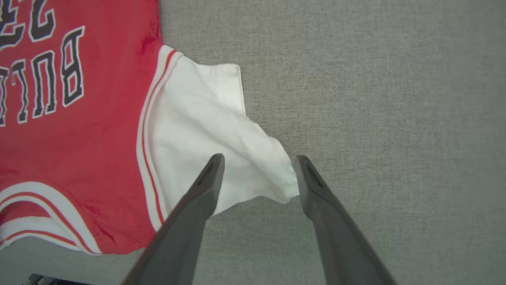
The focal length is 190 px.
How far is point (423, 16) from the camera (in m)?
0.146
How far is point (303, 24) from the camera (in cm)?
15.1
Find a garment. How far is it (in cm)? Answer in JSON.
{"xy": [93, 177], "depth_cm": 16.1}
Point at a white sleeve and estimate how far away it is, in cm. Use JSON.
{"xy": [201, 126], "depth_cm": 14.6}
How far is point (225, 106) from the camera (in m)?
0.149
